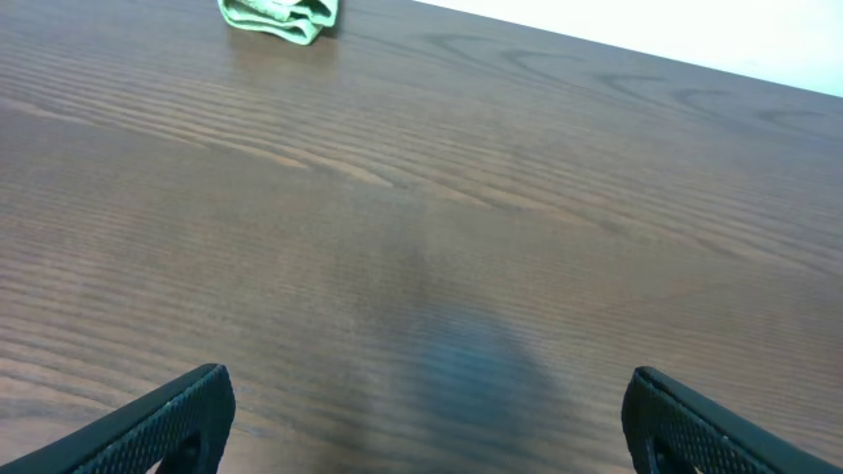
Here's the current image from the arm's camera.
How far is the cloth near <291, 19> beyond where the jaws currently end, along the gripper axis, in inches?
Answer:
The cloth near <291, 19>: 15.3 in.
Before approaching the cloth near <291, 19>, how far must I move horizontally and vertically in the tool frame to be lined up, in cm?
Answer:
It's 12.9 cm left and 8.1 cm up in the gripper's frame.
